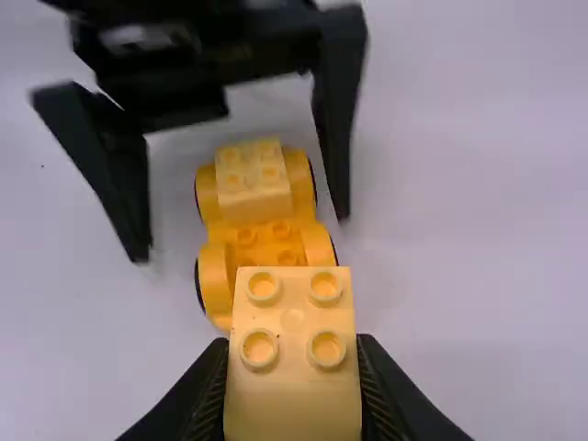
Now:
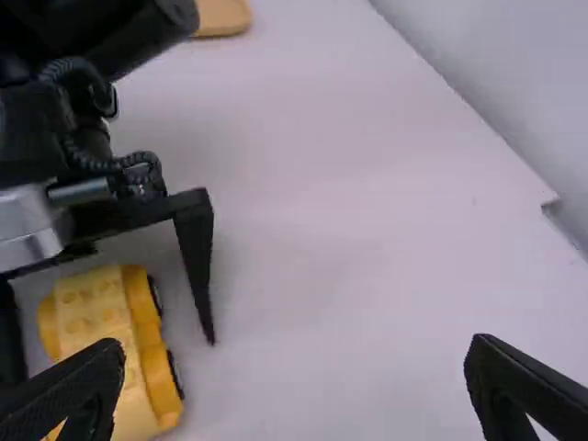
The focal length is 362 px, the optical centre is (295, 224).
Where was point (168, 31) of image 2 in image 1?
moved
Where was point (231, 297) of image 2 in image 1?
[391, 205]
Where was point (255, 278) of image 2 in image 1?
[421, 191]
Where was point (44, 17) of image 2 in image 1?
out of view
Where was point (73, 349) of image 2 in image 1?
[229, 204]
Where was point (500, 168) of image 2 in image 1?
out of view
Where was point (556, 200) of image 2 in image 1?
out of view
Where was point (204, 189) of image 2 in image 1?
moved
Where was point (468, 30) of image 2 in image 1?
out of view
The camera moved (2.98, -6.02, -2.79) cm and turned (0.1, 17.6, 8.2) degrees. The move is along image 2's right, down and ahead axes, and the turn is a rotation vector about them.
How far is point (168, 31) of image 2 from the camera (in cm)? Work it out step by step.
In image 1: it moved, so can't triangulate
Estimated depth ≈ 16.8 cm
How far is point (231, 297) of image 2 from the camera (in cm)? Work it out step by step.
In image 1: (391, 205)
Lens distortion: small
Without the rotation = (391, 205) rotated by (-0.1, -17.6, -8.2) degrees = (274, 201)
Parallax in y = 201 − 297 = -96 px
Pixels from centre = 201 − 224 = -23 px
Depth = (focal length × move down − pixels from centre × move ahead) ÷ parallax = (362 × (-6.02) − (-23) × (-2.79)) ÷ (-96) = (-2179.24 − 64.17) ÷ (-96) = -2243.41 ÷ (-96) = 23.4 cm
